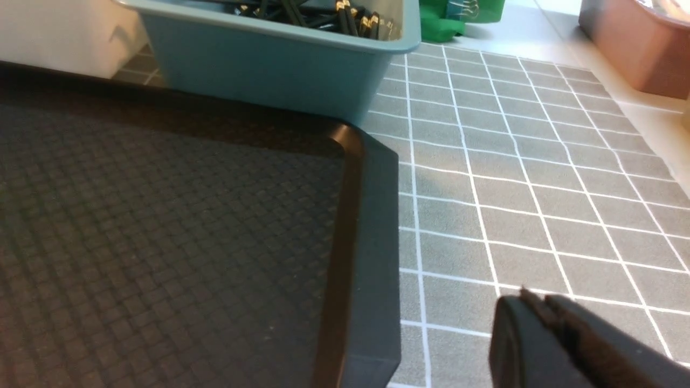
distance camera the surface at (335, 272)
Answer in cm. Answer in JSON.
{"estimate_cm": 30.2}

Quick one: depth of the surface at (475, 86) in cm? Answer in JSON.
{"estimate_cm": 57.4}

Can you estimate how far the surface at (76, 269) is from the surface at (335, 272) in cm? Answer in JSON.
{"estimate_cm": 14.8}

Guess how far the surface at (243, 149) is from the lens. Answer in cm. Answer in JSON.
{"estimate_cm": 39.4}

